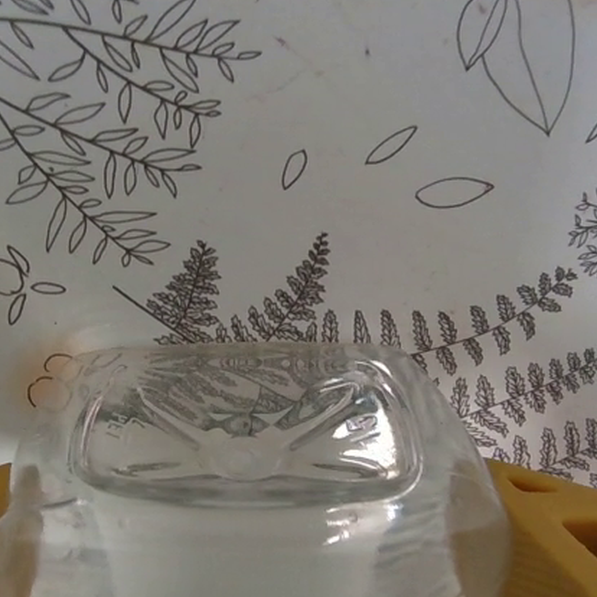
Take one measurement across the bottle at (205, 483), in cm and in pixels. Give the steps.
Actual size ~ 7.1 cm
Endpoints: (12, 483), (491, 483)
Apparent size = 491 - 12 = 479 px
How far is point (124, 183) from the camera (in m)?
0.09
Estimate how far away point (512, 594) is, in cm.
7.2
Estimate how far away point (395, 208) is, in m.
0.09
